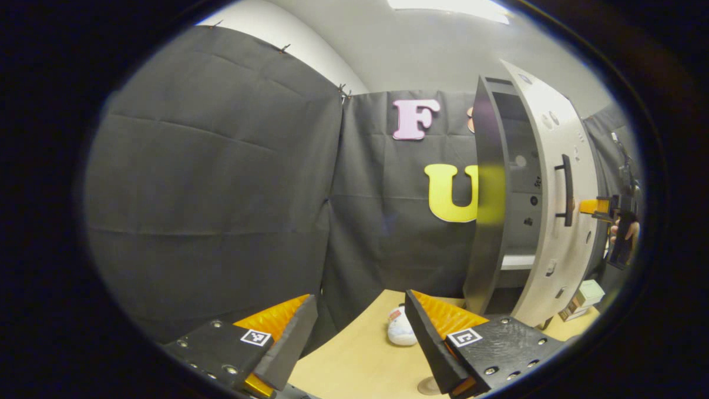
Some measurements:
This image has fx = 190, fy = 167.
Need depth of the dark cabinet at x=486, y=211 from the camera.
21.1 inches
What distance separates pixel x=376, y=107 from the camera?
44.7 inches
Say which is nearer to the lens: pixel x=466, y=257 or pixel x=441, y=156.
pixel x=466, y=257
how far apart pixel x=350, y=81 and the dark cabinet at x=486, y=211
98.3 inches
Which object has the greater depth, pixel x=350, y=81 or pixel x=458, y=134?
pixel x=350, y=81
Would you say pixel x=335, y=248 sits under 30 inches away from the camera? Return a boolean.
false
